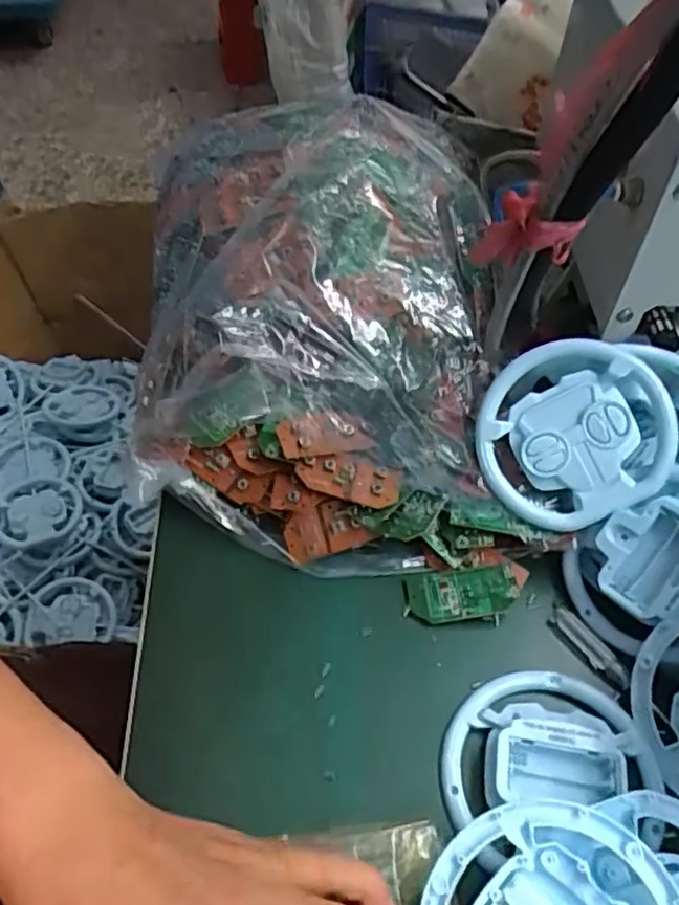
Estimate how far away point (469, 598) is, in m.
0.402
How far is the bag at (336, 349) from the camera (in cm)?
46.4
